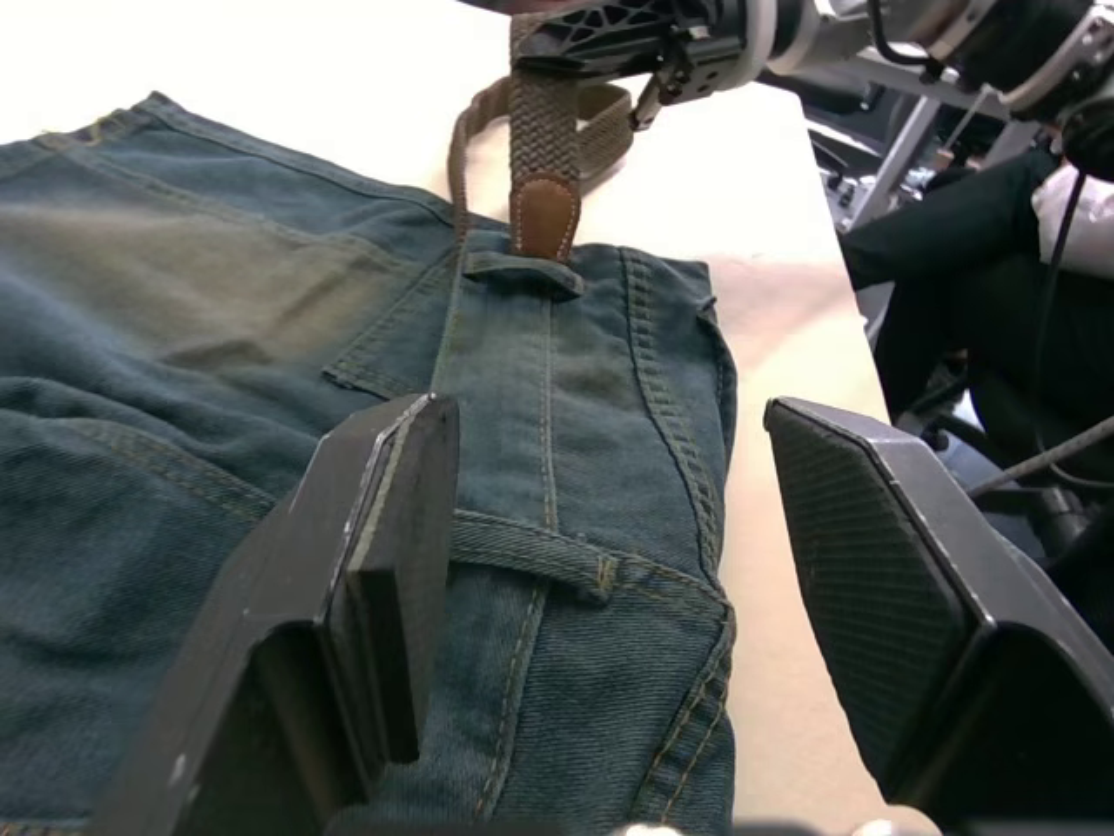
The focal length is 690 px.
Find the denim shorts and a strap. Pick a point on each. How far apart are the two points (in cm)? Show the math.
Denim shorts: pixel (214, 291), depth: about 29.2 cm
Strap: pixel (554, 155), depth: about 30.3 cm
Difference in the image plane: about 15.8 cm
Depth difference = 30.3 - 29.2 = 1.1 cm
Total distance = sqrt(difference in the image plane^2 + depth difference^2) = sqrt(15.8^2 + 1.1^2) = 15.8 cm
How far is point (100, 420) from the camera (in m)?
0.218
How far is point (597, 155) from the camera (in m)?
0.443
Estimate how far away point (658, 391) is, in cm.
27.9
